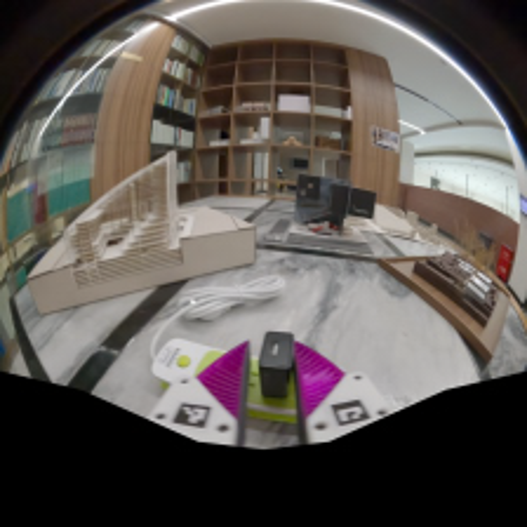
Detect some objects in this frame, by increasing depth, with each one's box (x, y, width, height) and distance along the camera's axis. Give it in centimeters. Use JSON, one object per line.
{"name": "white coiled cable", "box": [151, 275, 134, 85], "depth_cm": 28.7}
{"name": "architectural building model", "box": [28, 153, 228, 160], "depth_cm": 31.4}
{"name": "black computer monitor", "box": [348, 188, 28, 31], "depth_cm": 60.9}

